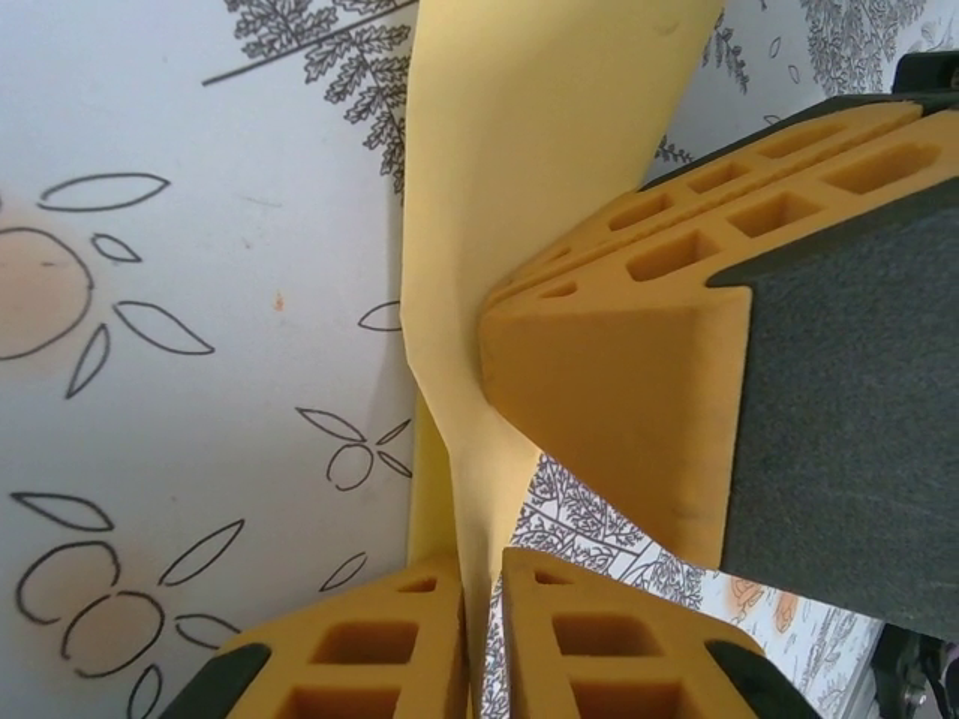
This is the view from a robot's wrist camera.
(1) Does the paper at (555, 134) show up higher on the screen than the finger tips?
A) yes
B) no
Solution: A
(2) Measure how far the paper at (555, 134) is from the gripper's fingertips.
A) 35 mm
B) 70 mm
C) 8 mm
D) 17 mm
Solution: B
